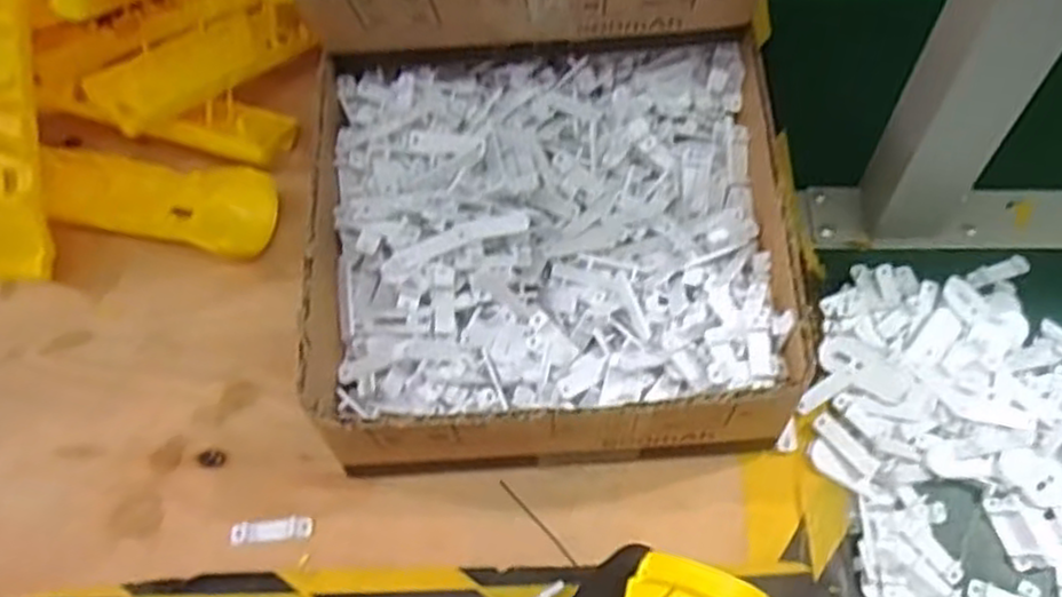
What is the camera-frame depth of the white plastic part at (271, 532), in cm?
38.5
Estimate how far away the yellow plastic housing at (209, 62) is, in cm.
47.6
